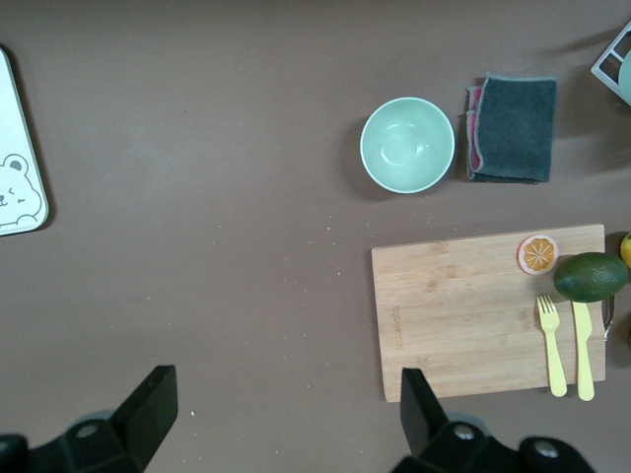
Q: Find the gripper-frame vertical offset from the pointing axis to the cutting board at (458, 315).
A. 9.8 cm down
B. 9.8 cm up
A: A.
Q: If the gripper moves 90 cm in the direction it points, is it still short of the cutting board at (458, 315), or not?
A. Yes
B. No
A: B.
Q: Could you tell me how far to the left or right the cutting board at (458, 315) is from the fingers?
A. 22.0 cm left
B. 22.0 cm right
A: B.
